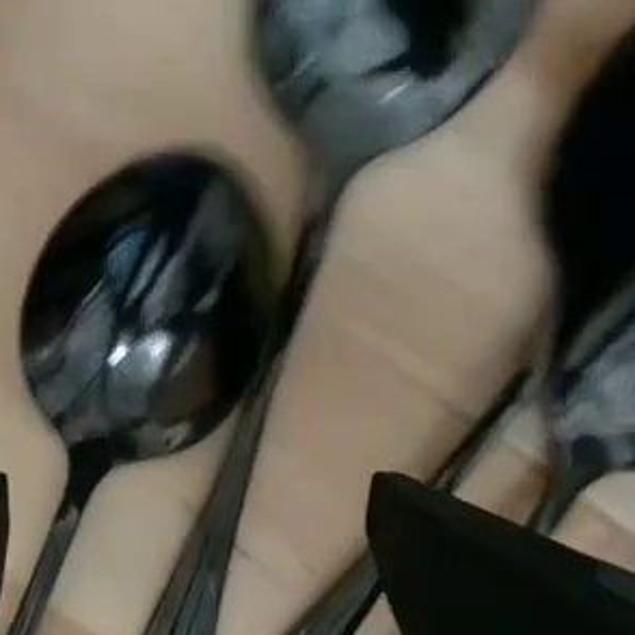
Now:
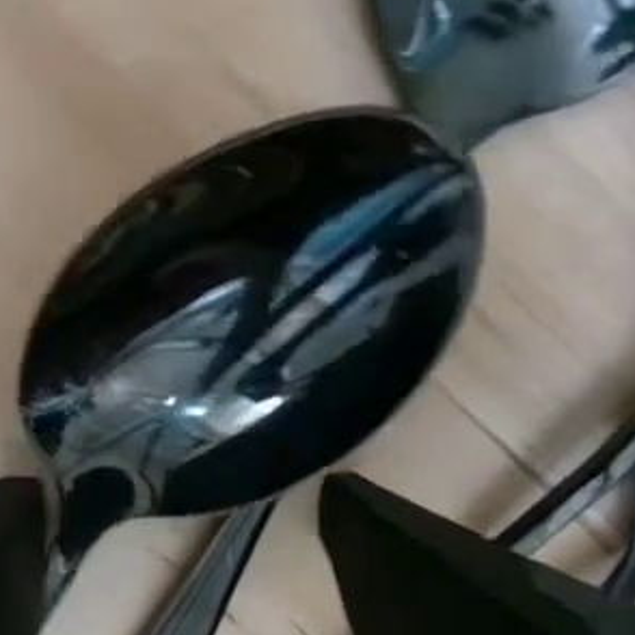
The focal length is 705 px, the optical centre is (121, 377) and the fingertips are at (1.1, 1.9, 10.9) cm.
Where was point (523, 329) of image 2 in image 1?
[439, 311]
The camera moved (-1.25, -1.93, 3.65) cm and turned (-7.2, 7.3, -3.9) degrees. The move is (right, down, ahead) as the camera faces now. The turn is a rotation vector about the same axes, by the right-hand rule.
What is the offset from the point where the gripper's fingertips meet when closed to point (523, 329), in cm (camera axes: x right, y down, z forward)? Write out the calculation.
Match in image 1: (439, 311)
Lens distortion: small
With the camera's turn undone = (439, 311) rotated by (7.2, -7.3, 3.9) degrees = (347, 244)
Disparity in x = 347 − 523 = -176 px
Pixels from centre = 347 − 121 = 226 px
Depth = (focal length × move right − pixels from centre × move ahead) / disparity = (705 × (-1.25) − 226 × 3.65) / (-176) = (-881.25 − 824.9) / (-176) = -1706.15 / (-176) = 9.7 cm
Right of the camera = (x − centre x) × depth / focal length = (523 − 121) × 9.7 / 705 = 5.5 cm
Down from the camera = (y − centre y) × depth / focal length = (329 − 377) × 9.7 / 705 = -0.7 cm
Offset = (right, down, depth) − fingertips = (5.5, -0.7, 9.7) − (1.1, 1.9, 10.9) = (4.4, -2.6, -1.2) cm
If I closed now, would that point be between the fingertips? no
